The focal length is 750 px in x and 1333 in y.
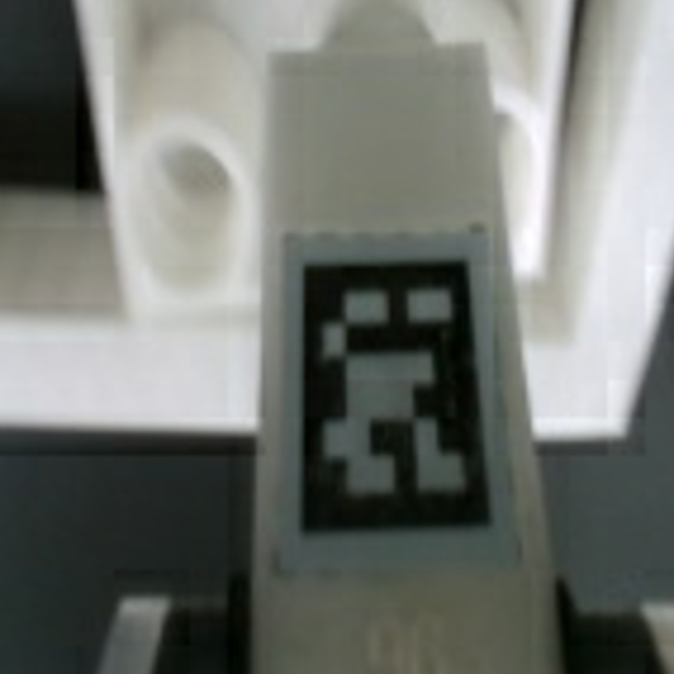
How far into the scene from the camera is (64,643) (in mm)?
268

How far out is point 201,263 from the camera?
0.617ft

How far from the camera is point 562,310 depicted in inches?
7.93

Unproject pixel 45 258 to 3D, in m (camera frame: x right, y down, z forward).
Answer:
(-0.076, -0.012, 0.197)

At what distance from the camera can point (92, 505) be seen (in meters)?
0.244

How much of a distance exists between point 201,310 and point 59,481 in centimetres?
7.9

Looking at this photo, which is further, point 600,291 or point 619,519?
point 619,519

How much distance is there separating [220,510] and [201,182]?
0.079m

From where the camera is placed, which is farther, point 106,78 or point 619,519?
point 619,519

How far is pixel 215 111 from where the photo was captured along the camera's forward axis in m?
0.176

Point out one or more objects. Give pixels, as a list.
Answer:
- leg (391, 353)

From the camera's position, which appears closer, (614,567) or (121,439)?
(121,439)

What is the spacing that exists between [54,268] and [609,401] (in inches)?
5.87

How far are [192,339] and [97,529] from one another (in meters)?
0.078

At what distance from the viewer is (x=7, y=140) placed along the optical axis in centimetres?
19.6

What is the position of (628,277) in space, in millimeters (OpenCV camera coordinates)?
(74, -9, 190)

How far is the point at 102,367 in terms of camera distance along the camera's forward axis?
0.195m

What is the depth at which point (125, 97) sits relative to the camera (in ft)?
0.578
